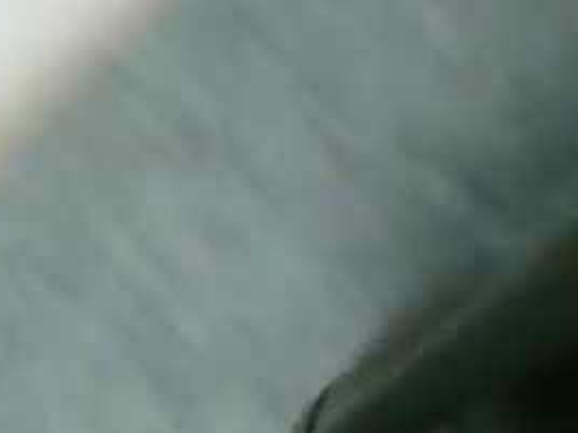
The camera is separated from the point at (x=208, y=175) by 23.7 centimeters.
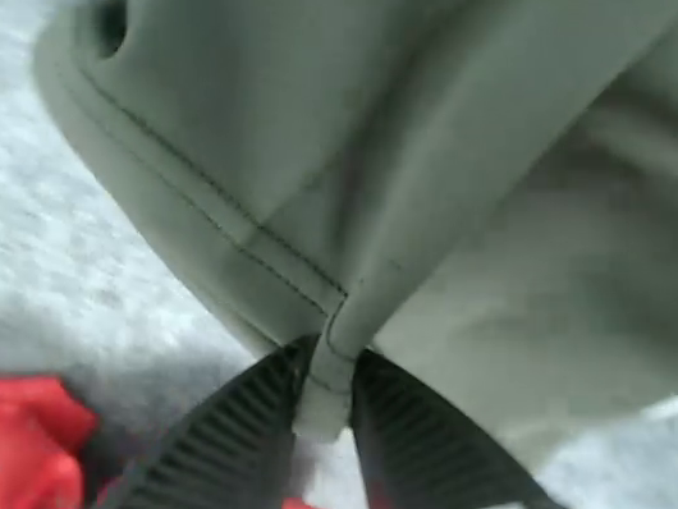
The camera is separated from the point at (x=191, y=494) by 8.6 centimeters.
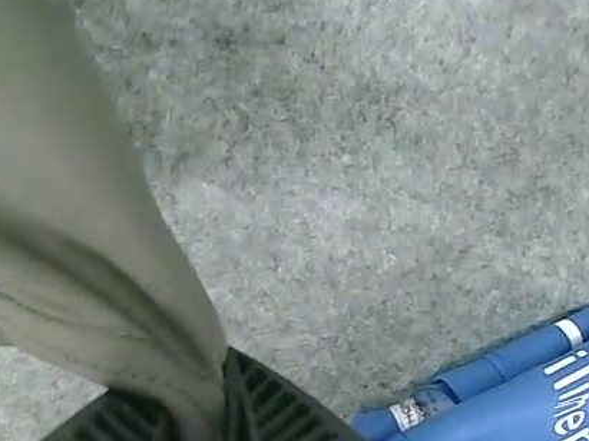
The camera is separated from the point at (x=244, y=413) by 11.4 centimeters.
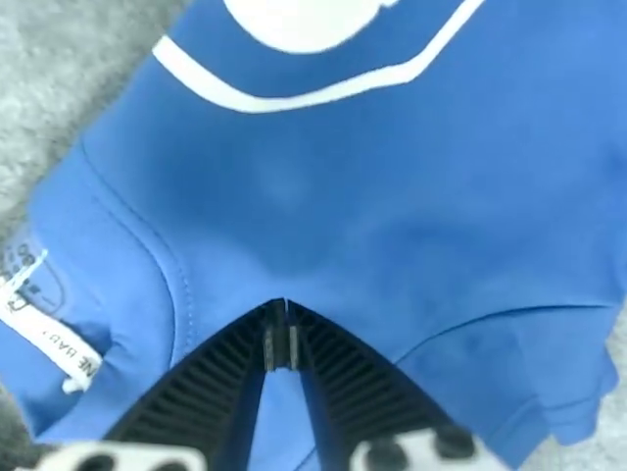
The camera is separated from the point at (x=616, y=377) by 16.2 centimeters.
